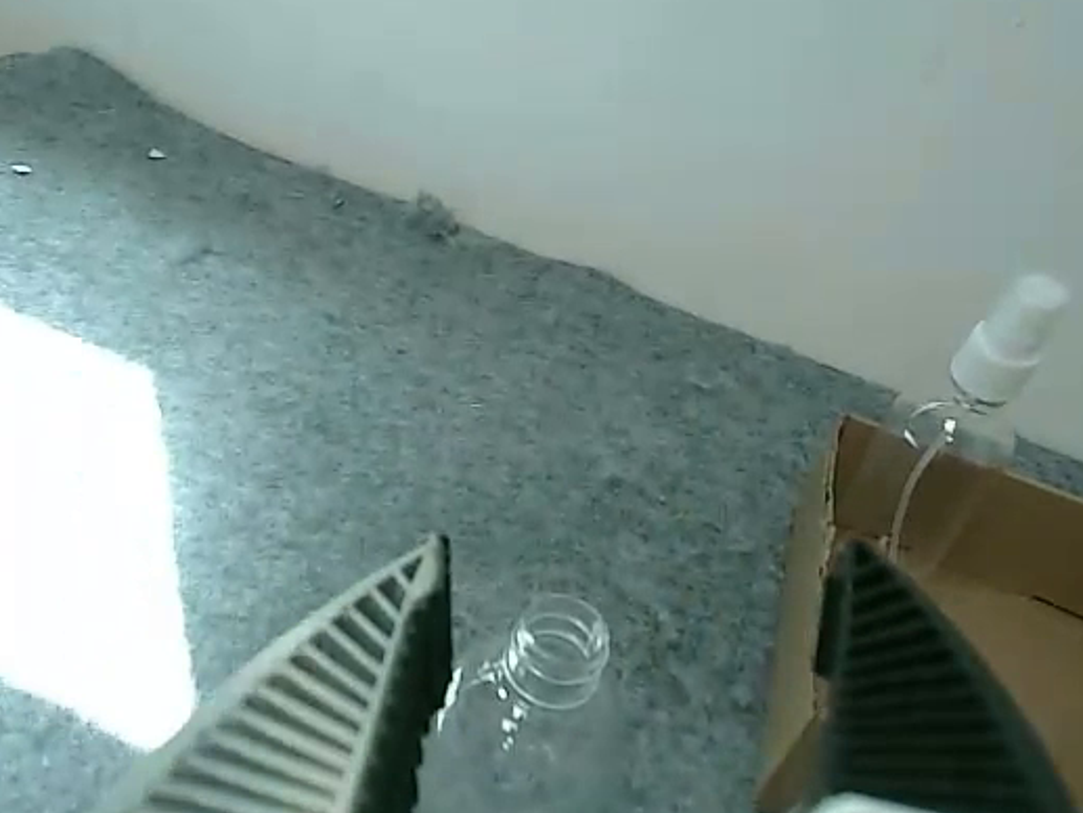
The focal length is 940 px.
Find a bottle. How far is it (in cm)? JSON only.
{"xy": [962, 424], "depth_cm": 32.2}
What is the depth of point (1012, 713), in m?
0.092
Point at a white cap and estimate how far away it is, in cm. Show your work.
Position in the image: (1000, 353)
Edges: (972, 394), (1052, 279)
Size in the image = √((1052 − 972)² + (394 − 279)²) = 140 px
Actual size ≈ 4.3 cm
Distance from the camera = focal length × actual size ÷ size in the image = 940 × 4.3 ÷ 140 = 28.9 cm
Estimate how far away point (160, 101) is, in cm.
57.1
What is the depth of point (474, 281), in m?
0.502
